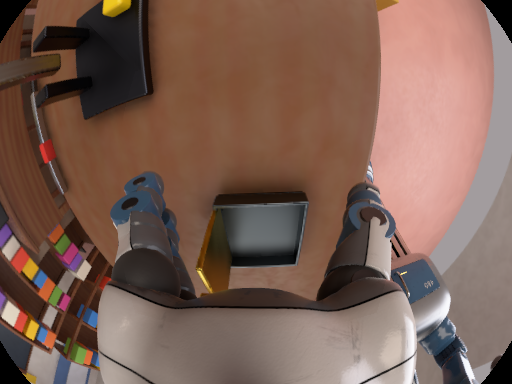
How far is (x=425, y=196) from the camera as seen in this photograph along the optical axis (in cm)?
118.6

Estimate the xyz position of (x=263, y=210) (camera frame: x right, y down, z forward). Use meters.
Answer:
(0.010, 0.024, 0.235)

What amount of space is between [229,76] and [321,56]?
0.316ft

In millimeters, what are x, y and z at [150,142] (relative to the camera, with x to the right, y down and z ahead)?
(-130, -61, 187)

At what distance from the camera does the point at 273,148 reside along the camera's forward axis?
0.635 feet

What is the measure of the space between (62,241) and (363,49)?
2253 millimetres

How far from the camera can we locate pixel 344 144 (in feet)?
0.615

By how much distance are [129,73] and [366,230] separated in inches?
9.30

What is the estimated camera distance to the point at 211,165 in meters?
0.205

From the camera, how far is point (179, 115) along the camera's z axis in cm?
17.1

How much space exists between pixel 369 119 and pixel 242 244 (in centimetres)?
25.1

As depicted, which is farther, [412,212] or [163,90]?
[412,212]

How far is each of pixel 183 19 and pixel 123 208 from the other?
0.191m

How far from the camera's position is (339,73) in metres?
0.143

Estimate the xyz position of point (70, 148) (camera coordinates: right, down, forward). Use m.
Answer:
(-0.320, -0.075, 0.181)

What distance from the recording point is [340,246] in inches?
2.65

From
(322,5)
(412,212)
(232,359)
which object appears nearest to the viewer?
(232,359)

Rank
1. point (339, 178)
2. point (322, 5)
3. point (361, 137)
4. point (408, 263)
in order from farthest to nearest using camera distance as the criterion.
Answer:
point (408, 263), point (339, 178), point (361, 137), point (322, 5)

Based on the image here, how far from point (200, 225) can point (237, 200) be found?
9.0 centimetres

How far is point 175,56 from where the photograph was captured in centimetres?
13.5

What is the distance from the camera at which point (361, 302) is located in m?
0.033

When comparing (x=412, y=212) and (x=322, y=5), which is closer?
(x=322, y=5)

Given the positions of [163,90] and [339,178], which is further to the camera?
[339,178]
